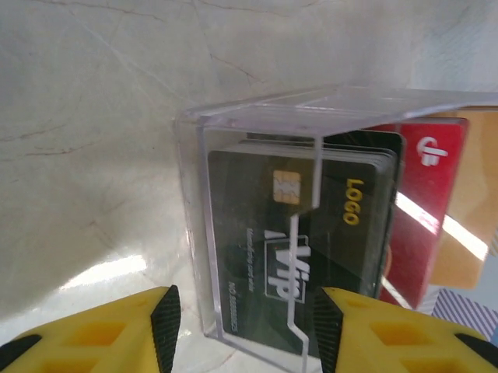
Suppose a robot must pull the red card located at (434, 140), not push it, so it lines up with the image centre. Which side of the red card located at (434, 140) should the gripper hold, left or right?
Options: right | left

left

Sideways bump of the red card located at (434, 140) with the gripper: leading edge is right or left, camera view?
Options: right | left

right

